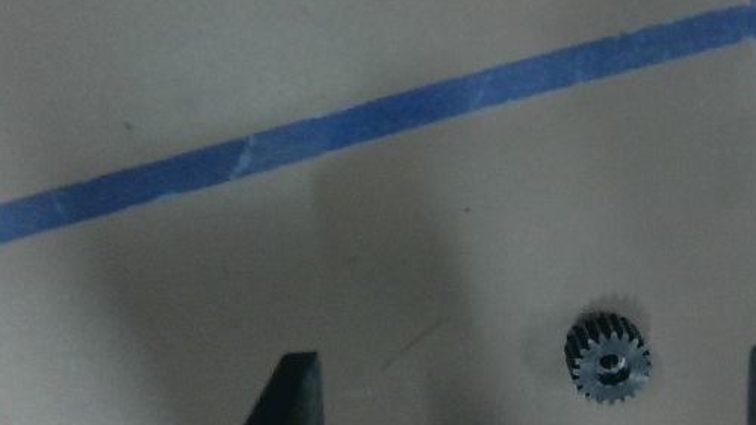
Operator: What's the grasp width for the gear in mm?
Robot: The gear: about 22 mm.
Operator: What's the depth to the gear in mm?
Robot: Looks like 190 mm.
